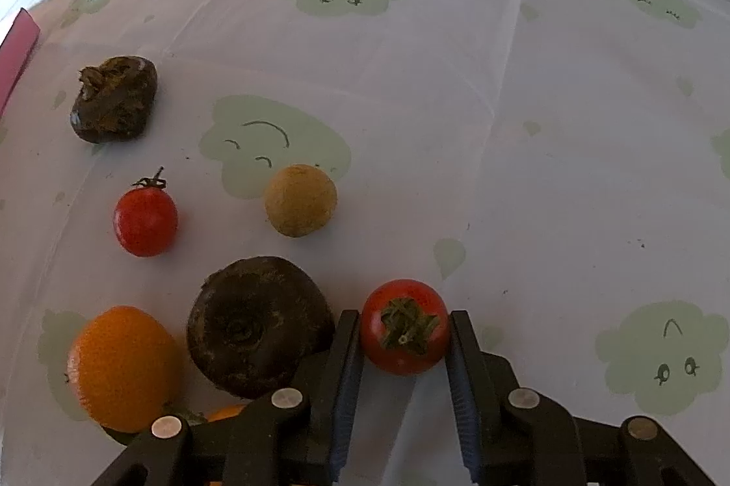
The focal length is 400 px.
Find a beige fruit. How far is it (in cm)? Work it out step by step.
Location: (298, 194)
Opposite edges: (267, 212), (334, 185)
Span in pixels = √((334 − 267)² + (212 − 185)²) = 72 px
Real span ≈ 2.4 cm
Depth = focal length × real span ÷ span in pixels = 400 × 2.4 ÷ 72 = 13.3 cm
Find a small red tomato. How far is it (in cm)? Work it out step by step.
Location: (403, 326)
Opposite edges: (404, 279), (404, 374)
Span in pixels = 374 − 279 = 95 px
Real span ≈ 2.6 cm
Depth = focal length × real span ÷ span in pixels = 400 × 2.6 ÷ 95 = 10.9 cm
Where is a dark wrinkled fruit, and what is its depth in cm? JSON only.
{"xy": [258, 318], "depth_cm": 10.4}
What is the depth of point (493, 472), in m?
0.066
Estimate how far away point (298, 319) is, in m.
0.106
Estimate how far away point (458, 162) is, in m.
0.146
